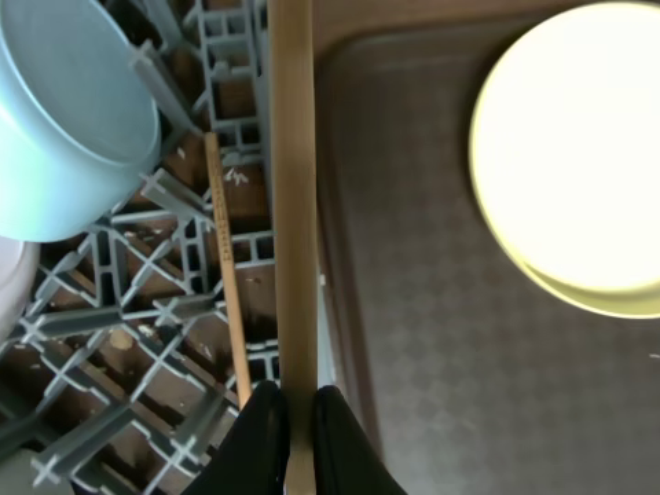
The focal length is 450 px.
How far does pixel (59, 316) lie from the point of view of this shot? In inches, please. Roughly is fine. 9 inches
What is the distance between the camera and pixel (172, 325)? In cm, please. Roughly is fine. 25 centimetres
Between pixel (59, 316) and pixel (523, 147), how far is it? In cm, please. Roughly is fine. 29 centimetres
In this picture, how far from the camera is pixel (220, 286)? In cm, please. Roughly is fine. 25 centimetres
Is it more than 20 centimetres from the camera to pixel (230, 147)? yep
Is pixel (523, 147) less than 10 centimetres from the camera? nope
